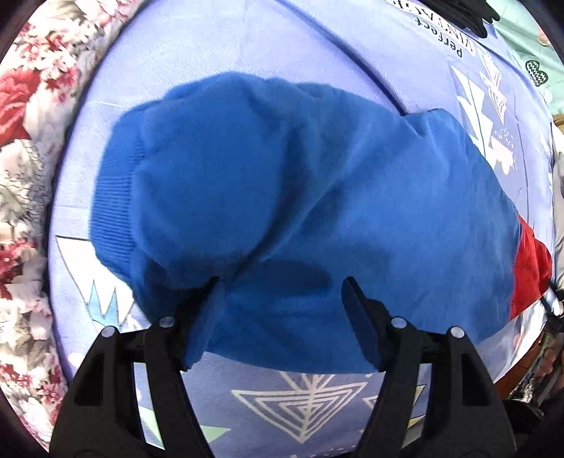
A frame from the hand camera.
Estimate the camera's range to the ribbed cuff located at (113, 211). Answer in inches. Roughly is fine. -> 4 inches
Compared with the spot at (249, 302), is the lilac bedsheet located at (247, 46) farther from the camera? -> yes
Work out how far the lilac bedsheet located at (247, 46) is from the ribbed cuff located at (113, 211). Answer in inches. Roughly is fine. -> 7 inches
